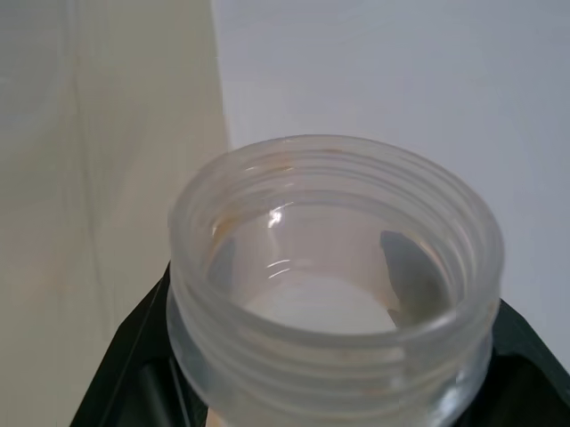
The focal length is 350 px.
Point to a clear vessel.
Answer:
[334, 286]

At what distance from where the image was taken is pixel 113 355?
0.062 meters

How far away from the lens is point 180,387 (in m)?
0.064
